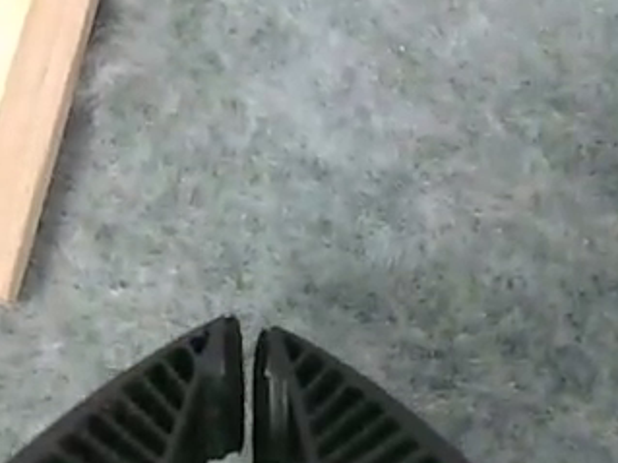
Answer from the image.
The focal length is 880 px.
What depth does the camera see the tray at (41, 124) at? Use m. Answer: about 0.156 metres
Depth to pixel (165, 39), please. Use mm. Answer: about 170 millimetres
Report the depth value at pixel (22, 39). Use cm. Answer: about 15.9 centimetres
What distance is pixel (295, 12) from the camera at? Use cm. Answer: about 17.5 centimetres
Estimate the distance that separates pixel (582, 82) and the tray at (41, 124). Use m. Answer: about 0.107 metres
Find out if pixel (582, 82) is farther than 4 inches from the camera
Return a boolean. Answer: true
